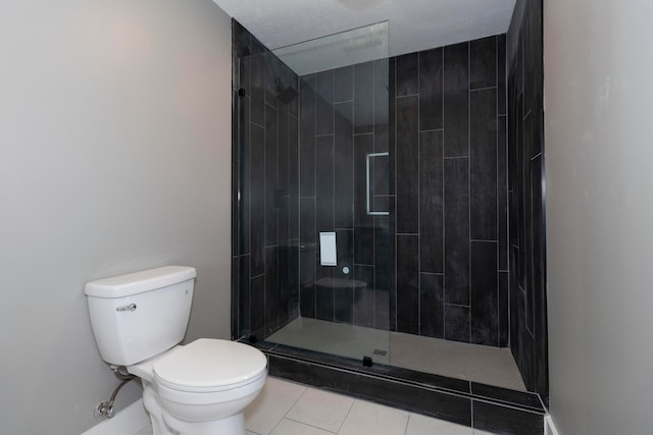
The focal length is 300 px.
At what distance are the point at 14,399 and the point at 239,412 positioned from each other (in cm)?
78

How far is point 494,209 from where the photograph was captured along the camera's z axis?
2.25 metres

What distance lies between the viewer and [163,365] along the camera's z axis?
1217 millimetres

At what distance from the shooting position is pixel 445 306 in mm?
2385

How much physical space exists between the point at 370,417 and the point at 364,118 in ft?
5.71

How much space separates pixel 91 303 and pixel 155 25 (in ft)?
4.59

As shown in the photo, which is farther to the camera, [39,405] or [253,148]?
[253,148]

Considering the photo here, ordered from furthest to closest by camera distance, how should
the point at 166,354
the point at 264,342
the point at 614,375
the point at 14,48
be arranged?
the point at 264,342 > the point at 166,354 > the point at 14,48 > the point at 614,375

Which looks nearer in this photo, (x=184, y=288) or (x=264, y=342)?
(x=184, y=288)

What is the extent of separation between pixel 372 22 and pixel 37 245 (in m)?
2.25

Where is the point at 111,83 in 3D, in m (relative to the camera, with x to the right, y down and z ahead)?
(-0.98, -0.61, 1.39)

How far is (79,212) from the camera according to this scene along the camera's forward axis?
127cm

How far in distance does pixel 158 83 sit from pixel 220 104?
19.1 inches

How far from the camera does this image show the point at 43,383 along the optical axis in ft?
3.82

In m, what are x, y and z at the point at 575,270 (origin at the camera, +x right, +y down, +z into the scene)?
(0.88, 0.19, 1.08)

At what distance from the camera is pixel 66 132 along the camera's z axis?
1233 mm

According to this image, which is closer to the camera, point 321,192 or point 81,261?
point 81,261

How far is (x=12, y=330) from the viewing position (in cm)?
108

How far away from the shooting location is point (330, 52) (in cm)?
205

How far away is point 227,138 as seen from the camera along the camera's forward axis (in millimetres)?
2113

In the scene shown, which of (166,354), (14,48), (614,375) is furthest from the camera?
(166,354)

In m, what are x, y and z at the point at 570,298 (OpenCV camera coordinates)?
(0.90, 0.30, 1.12)

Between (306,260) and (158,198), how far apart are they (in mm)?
1037
